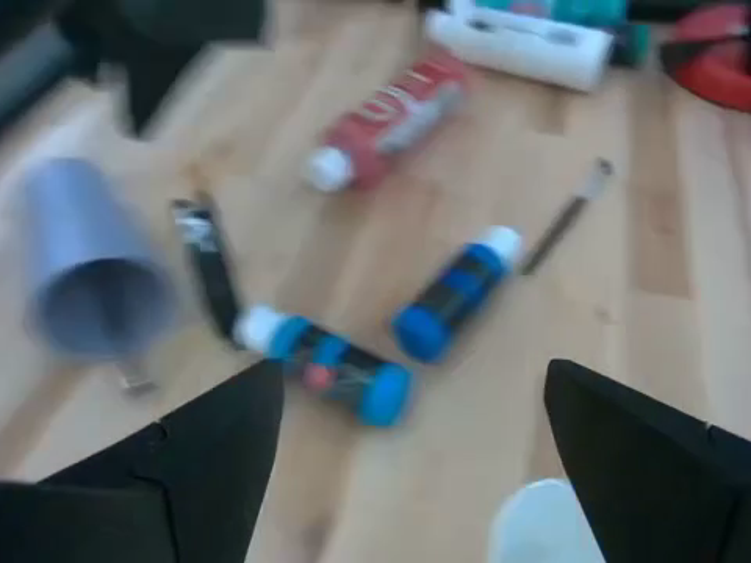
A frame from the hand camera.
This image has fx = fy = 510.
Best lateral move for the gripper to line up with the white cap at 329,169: left.
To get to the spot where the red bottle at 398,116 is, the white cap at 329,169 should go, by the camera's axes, 0.049 m to the right, 0.044 m up and 0.018 m forward.
